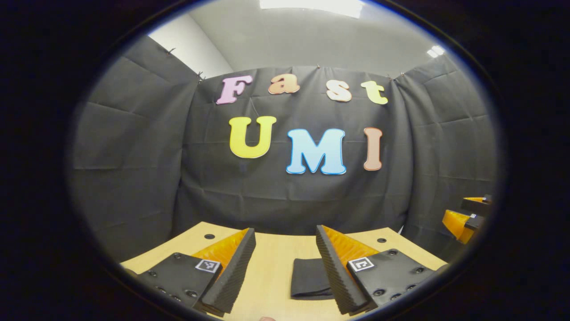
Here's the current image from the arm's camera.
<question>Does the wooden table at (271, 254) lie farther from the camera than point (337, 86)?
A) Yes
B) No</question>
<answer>B) No</answer>
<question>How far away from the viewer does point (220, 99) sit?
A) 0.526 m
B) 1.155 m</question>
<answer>B) 1.155 m</answer>
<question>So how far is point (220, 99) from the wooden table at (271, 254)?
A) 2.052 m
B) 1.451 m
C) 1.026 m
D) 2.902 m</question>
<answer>B) 1.451 m</answer>
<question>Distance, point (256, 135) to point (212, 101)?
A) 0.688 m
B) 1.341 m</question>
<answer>A) 0.688 m</answer>
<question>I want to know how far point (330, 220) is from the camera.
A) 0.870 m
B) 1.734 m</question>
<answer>A) 0.870 m</answer>
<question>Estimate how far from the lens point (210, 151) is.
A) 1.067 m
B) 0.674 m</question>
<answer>A) 1.067 m</answer>
